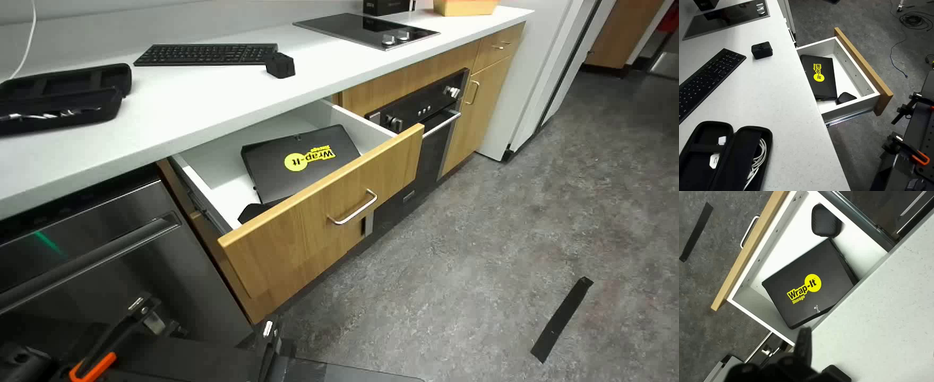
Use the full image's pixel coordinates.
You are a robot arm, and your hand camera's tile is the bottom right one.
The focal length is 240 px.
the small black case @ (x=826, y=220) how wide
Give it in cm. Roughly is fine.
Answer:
8 cm
